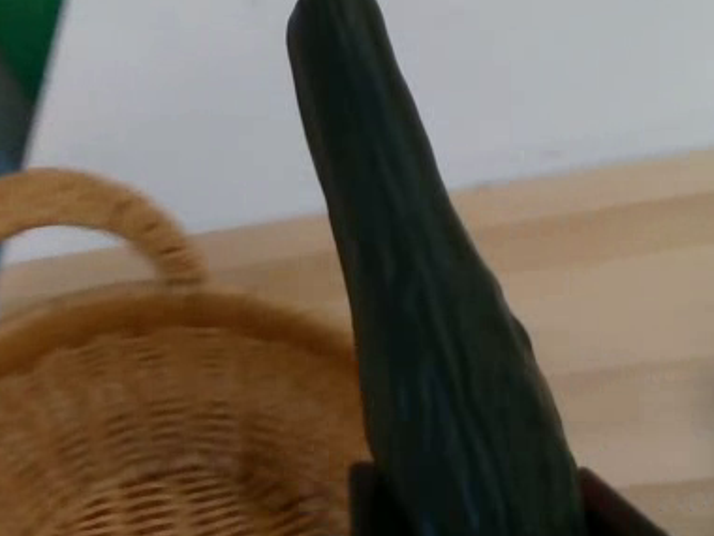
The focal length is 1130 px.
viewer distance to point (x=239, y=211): 53.8 cm
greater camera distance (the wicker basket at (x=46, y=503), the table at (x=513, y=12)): The table
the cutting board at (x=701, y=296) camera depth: 46.6 cm
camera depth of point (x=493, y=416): 16.2 cm
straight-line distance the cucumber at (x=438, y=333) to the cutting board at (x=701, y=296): 32.1 cm
